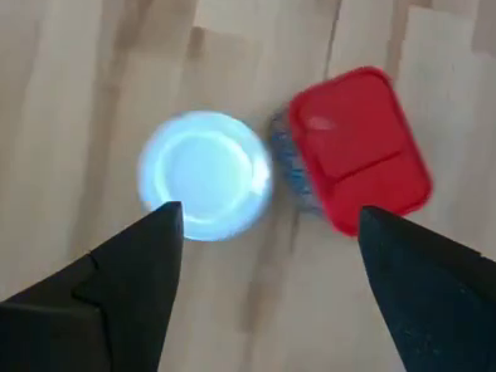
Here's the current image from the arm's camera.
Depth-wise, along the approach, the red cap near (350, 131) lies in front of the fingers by 6.6 cm.
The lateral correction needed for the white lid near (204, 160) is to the left.
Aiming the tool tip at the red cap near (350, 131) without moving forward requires 3.8 cm right and 0.5 cm up.
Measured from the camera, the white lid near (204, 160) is 14.0 cm away.
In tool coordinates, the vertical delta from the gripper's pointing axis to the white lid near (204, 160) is 0.4 cm up.
